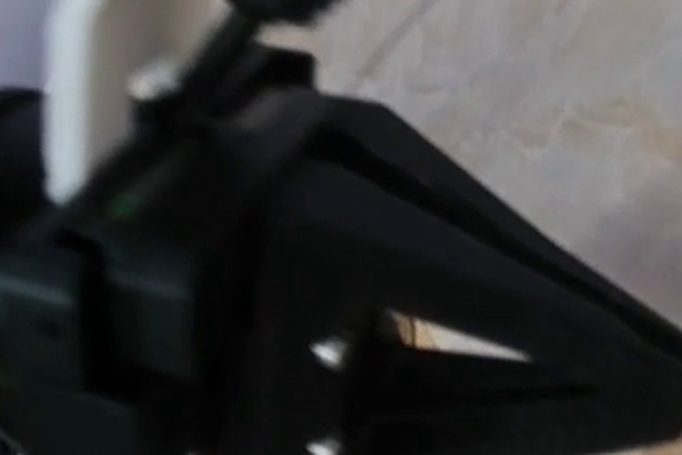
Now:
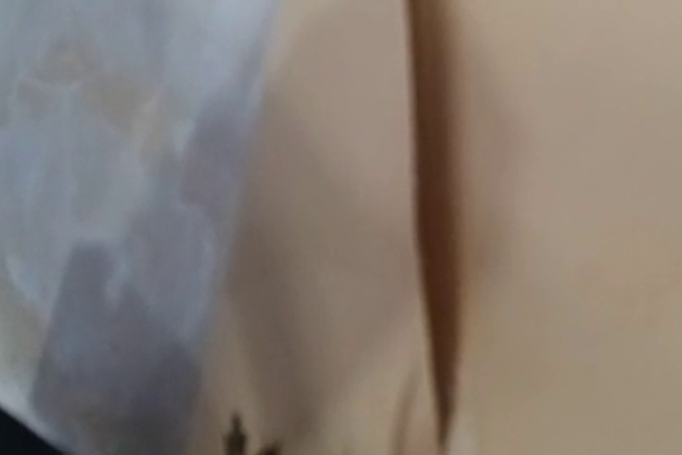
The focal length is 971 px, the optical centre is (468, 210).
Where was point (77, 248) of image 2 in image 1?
[616, 233]
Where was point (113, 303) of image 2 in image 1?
[649, 271]
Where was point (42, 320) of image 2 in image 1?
hidden
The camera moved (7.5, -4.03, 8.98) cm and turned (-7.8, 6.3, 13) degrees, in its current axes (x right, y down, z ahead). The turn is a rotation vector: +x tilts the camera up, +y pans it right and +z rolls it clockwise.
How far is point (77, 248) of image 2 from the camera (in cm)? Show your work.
In image 1: (616, 233)
Lens distortion: too large to triangulate
Depth ≈ 16.1 cm
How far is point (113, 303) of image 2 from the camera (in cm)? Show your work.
In image 1: (649, 271)
Lens distortion: too large to triangulate
Depth ≈ 15.2 cm
